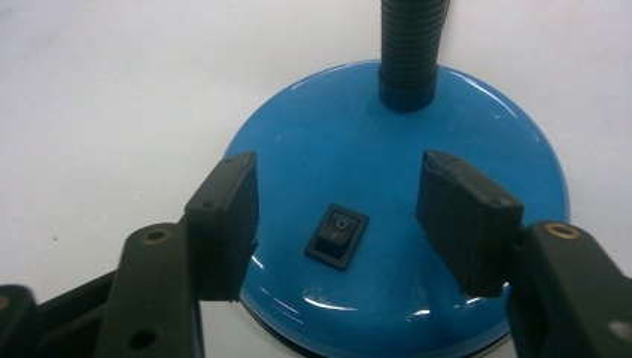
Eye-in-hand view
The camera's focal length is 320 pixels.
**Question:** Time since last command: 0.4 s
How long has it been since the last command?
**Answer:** It has been 0.4 s since the last command.

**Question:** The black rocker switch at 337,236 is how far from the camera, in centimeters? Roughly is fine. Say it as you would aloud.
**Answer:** Eleven centimetres

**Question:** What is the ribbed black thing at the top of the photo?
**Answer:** It is a flexible gooseneck, like the neck of a desk lamp.

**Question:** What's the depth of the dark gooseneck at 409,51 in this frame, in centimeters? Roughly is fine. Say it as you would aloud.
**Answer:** Twelve centimetres

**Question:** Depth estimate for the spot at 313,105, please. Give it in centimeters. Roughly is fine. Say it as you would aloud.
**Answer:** Fifteen centimetres

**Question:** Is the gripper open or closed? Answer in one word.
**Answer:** Open

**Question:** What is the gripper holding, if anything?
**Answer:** The gripper isn't holding anything.

